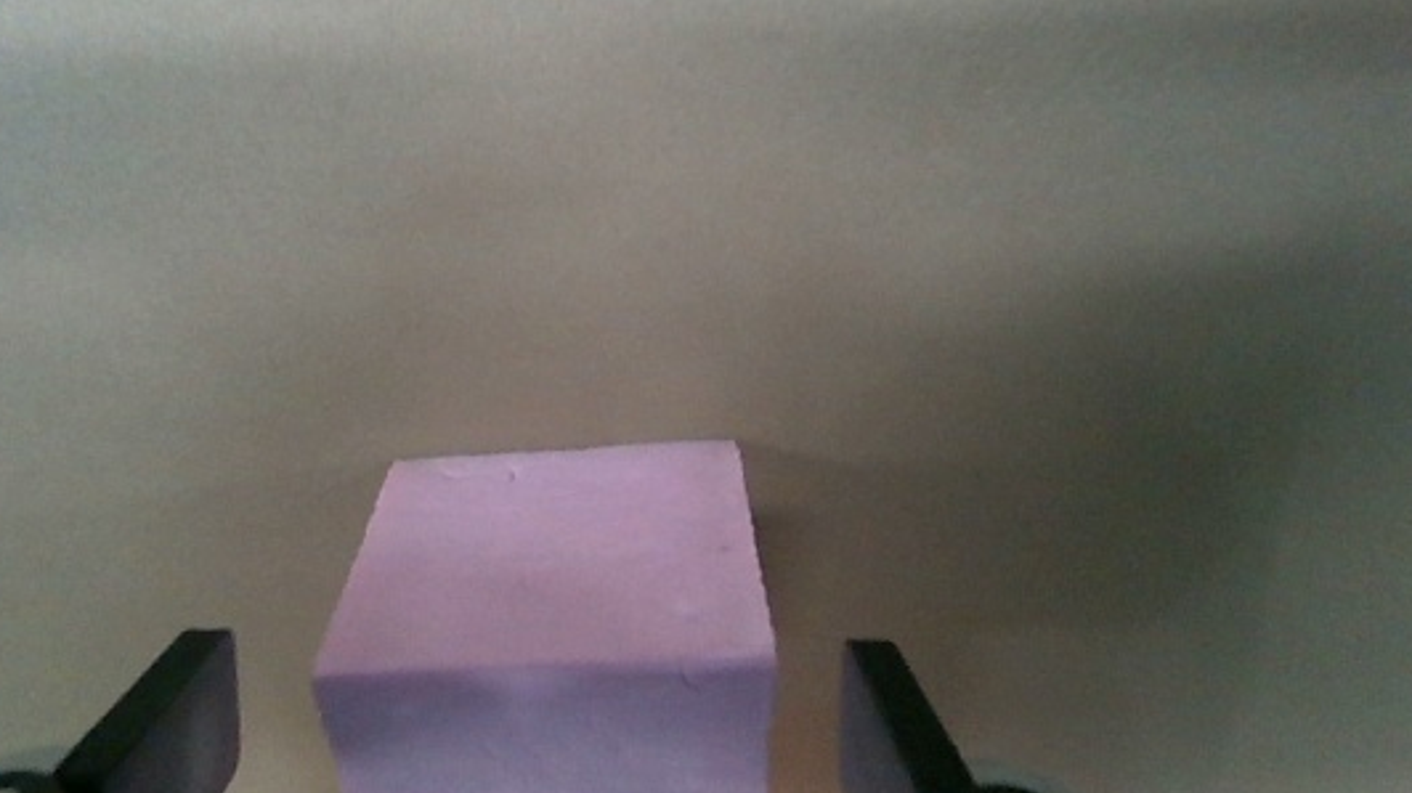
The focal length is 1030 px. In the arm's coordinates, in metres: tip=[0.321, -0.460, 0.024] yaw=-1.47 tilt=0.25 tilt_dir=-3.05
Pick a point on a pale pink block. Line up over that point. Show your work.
Pale pink block: at (545, 690)
Spot straight below the gripper: (540, 691)
Gap right in the image ≈ 0.003 m
Gap up in the image ≈ 0.020 m
Image right, in the arm's axes = (cos(yaw), sin(yaw)) = (cos(-1.47), sin(-1.47)) = (0.101, -0.995)
Image up, in the arm's axes = (-sin(yaw), cos(yaw)) = (0.995, 0.101)
Move = gap right × image right + gap up × image up = 0.003 × (0.101, -0.995) + 0.020 × (0.995, 0.101) = (0.020, -0.001) m
Target = tip + move = (0.321, -0.460) + (0.020, -0.001) = (0.341, -0.461) m
Length of the move = √(0.020² + (-0.001)²) = 0.02002 m
Lined up before moving (within 0.02 m)? 0.02002 ≥ 0.02, so no
